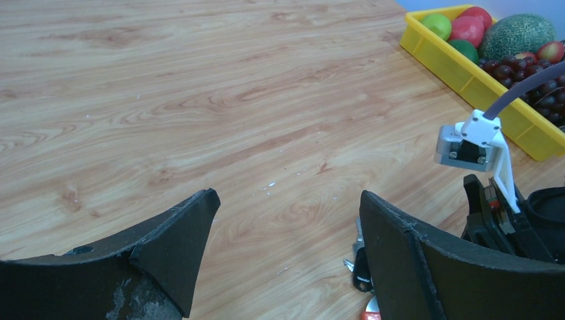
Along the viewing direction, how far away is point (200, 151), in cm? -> Estimated at 35.4cm.
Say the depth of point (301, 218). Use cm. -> It's 32.8cm away.
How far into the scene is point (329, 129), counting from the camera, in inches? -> I'd say 16.6in.
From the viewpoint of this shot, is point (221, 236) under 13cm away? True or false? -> False
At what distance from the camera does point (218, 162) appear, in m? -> The depth is 0.351m.
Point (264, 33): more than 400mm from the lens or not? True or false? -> True
